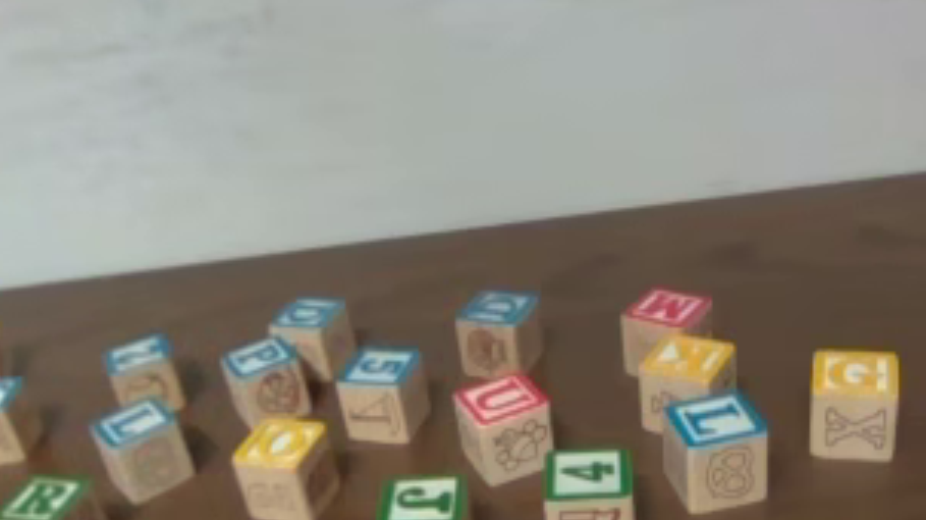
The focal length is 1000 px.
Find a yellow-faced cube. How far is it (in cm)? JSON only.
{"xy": [854, 374], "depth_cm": 37.1}
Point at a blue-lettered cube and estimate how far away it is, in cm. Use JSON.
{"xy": [386, 390], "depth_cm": 41.9}
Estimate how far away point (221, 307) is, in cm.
58.4
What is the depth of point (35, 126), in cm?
60.5
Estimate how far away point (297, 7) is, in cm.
56.0
